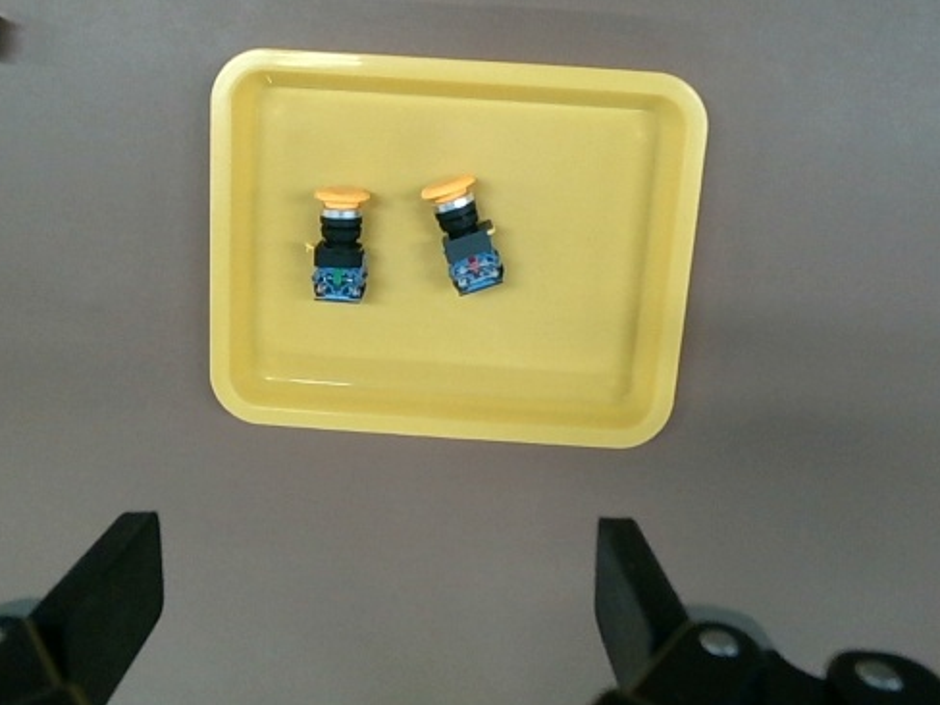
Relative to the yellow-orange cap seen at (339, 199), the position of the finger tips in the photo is lower.
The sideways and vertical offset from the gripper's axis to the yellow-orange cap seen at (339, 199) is 51 millimetres to the left and 64 millimetres up.
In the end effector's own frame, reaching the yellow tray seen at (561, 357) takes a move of 107 millimetres to the right, 54 millimetres down and 386 millimetres forward.
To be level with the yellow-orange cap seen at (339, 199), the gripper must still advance 354 millimetres.
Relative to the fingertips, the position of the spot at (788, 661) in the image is lower.
